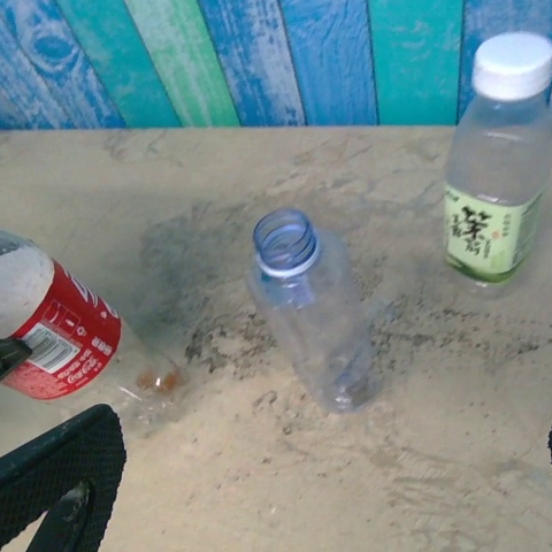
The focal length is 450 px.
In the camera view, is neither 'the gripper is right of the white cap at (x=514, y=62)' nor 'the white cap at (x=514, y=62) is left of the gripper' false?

No.

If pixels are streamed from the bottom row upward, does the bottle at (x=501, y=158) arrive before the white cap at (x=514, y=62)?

Yes.

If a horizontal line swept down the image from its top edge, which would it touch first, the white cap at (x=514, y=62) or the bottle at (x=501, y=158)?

The white cap.

